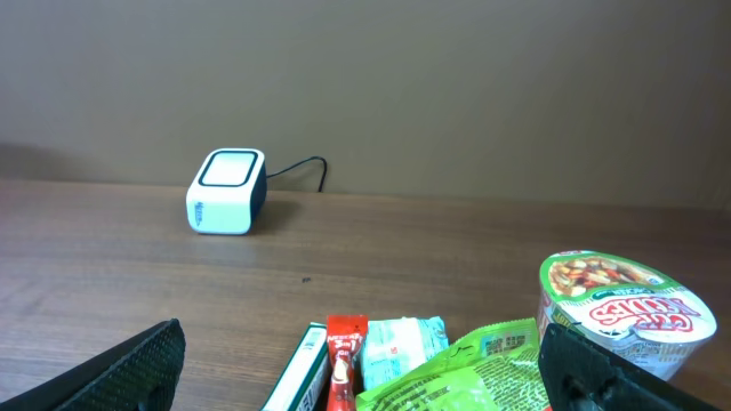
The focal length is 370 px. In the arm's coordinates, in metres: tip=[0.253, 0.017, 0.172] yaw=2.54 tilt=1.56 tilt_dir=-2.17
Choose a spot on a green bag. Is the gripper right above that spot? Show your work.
Green bag: pixel (480, 371)
Where the gripper would land: below the image
Error right in the image ≈ 0.076 m
Error up in the image ≈ 0.097 m
Image right, in the arm's axes = (cos(yaw), sin(yaw)) = (cos(2.54), sin(2.54)) = (-0.824, 0.566)
Image up, in the arm's axes = (-sin(yaw), cos(yaw)) = (-0.566, -0.824)
Move = error right · image right + error up · image up = 0.076 · (-0.824, 0.566) + 0.097 · (-0.566, -0.824) = (-0.118, -0.037) m
New position = tip + move = (0.253, 0.017) + (-0.118, -0.037) = (0.135, -0.020) m
Length of the move = √((-0.118)² + (-0.037)²) = 0.124 m
Lined up (within 0.02 m)? 0.124 ≥ 0.02, so no
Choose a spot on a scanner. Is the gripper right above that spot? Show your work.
Scanner: pixel (226, 191)
Where the gripper would land: below the image
Error right in the image ≈ -0.185 m
Error up in the image ≈ 0.382 m
Image right, in the arm's axes = (cos(yaw), sin(yaw)) = (cos(2.54), sin(2.54)) = (-0.824, 0.566)
Image up, in the arm's axes = (-sin(yaw), cos(yaw)) = (-0.566, -0.824)
Move = error right · image right + error up · image up = -0.185 · (-0.824, 0.566) + 0.382 · (-0.566, -0.824) = (-0.064, -0.419) m
New position = tip + move = (0.253, 0.017) + (-0.064, -0.419) = (0.189, -0.402) m
Length of the move = √((-0.064)² + (-0.419)²) = 0.424 m
Lined up (within 0.02 m)? 0.424 ≥ 0.02, so no
